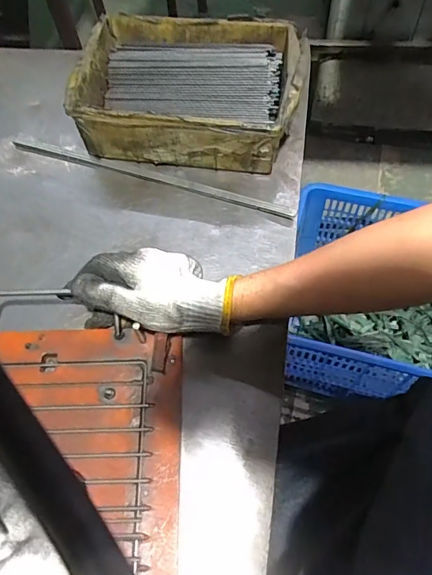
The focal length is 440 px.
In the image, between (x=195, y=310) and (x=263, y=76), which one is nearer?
(x=195, y=310)

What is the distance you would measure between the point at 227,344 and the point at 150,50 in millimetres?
376

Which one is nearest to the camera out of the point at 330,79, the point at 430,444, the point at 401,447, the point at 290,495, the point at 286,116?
the point at 430,444

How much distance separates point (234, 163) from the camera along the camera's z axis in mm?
500

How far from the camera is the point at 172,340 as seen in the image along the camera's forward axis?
0.403 meters

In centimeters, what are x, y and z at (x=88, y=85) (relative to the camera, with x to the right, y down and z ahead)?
(-14.7, -23.2, 50.0)

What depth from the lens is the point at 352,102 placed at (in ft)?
4.835

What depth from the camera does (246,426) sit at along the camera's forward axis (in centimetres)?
38.4

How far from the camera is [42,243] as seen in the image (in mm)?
474

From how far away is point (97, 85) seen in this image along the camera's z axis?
522 mm

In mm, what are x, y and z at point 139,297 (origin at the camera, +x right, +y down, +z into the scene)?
(-65, 8, 371)

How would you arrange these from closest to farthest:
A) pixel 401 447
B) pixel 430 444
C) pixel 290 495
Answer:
pixel 430 444 → pixel 401 447 → pixel 290 495

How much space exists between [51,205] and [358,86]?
1.349 meters

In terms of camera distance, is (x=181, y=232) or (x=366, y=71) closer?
(x=181, y=232)

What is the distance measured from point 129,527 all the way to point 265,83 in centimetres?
48.1

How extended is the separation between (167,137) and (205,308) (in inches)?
8.50

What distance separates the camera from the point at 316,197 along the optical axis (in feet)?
3.337

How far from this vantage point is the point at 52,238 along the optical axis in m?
0.479

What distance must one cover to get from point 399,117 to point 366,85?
16.8 centimetres

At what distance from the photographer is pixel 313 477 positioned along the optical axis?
0.470 m

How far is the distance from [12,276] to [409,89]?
5.055ft

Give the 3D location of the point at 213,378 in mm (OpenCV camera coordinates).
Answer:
(-2, 85, 404)

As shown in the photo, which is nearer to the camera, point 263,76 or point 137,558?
point 137,558
